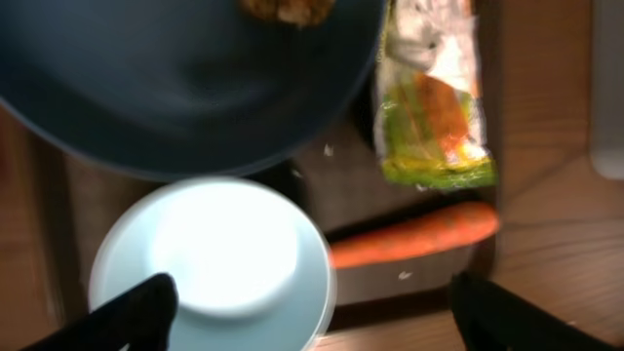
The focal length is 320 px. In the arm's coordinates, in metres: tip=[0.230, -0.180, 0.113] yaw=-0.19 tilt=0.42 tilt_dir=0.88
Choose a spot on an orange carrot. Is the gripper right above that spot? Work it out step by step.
Orange carrot: pixel (458, 225)
Going straight down, the gripper lands at: (276, 213)
Error right in the picture ≈ 0.121 m
Error up in the picture ≈ -0.009 m
Picture right, in the arm's axes = (cos(yaw), sin(yaw)) = (cos(-0.19), sin(-0.19)) = (0.982, -0.189)
Picture up, in the arm's axes = (-sin(yaw), cos(yaw)) = (0.189, 0.982)
Move = error right × picture right + error up × picture up = 0.121 × (0.982, -0.189) + (-0.009) × (0.189, 0.982) = (0.117, -0.032) m
Goal = tip + move = (0.230, -0.180) + (0.117, -0.032) = (0.347, -0.212) m
Distance to move = √(0.117² + (-0.032)²) = 0.121 m
Lined up (within 0.02 m)? 0.121 ≥ 0.02, so no
